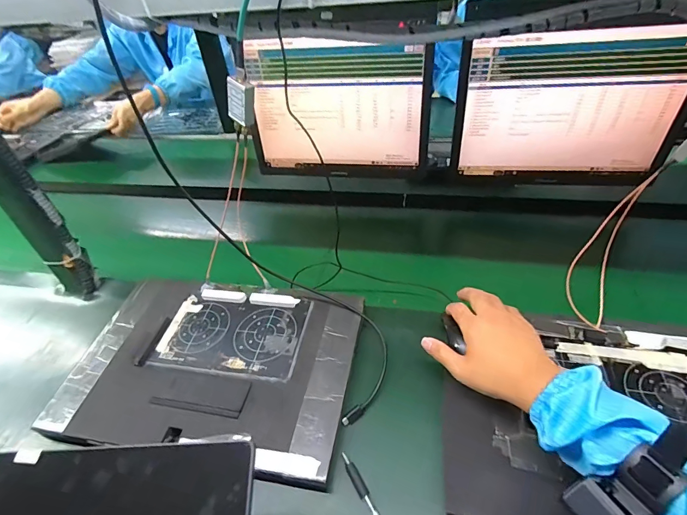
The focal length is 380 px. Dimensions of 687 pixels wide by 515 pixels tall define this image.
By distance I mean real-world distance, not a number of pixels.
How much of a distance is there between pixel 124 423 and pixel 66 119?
4.610 ft

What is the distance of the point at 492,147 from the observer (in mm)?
711

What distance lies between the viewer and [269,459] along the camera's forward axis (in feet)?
1.37

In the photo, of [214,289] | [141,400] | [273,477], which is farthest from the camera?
[214,289]

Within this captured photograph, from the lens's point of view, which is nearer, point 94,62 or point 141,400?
point 141,400

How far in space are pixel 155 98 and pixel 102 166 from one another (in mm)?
270

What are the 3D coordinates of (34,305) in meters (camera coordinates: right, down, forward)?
(-0.548, 0.085, 0.672)

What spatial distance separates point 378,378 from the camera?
501 millimetres

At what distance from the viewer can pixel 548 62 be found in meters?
0.60

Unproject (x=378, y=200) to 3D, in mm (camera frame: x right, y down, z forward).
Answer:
(82, -134, 892)

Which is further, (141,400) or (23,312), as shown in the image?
(23,312)

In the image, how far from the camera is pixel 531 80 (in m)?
0.63

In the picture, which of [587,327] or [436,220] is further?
[436,220]

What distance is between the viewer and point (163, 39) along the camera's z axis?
138.7 centimetres

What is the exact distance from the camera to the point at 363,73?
68.6cm

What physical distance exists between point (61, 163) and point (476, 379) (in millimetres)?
1331

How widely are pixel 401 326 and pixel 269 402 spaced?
206 millimetres

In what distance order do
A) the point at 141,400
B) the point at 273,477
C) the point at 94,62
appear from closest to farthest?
1. the point at 273,477
2. the point at 141,400
3. the point at 94,62

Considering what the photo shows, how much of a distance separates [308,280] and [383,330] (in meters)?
0.19

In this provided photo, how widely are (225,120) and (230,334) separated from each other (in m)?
0.80

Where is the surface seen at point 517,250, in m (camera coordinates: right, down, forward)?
(0.363, -0.015, 0.794)

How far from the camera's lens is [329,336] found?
1.746 ft

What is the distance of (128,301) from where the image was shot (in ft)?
2.02
